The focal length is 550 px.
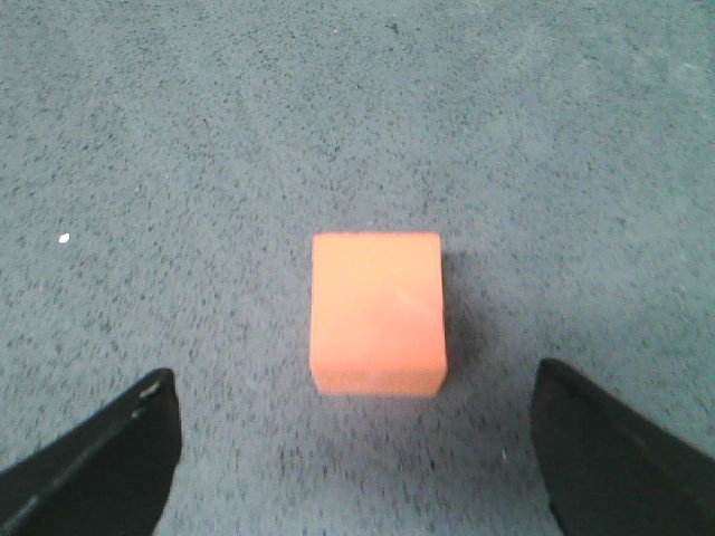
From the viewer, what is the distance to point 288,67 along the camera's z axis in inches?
15.07

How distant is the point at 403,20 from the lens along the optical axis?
40.0 centimetres

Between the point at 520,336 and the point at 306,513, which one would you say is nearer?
the point at 306,513

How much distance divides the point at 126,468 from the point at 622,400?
0.263 metres

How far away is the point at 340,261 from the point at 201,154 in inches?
5.98

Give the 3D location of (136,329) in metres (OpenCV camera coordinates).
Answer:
(-0.118, 0.041, 0.302)

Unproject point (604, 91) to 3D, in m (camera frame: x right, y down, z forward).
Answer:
(0.167, -0.109, 0.368)

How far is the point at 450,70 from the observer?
1.241ft

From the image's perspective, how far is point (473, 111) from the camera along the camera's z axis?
0.363 m

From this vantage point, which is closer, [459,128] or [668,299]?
[668,299]

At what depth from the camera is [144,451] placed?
0.309ft

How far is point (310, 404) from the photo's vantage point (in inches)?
11.15

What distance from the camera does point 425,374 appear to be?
0.237m

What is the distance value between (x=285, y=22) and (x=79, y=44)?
0.146 metres

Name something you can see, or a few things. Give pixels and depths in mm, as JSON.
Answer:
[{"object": "orange cube", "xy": [377, 312], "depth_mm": 240}]

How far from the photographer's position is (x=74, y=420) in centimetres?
28.2

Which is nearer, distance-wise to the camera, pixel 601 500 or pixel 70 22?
pixel 601 500

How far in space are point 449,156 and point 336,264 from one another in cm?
13.7
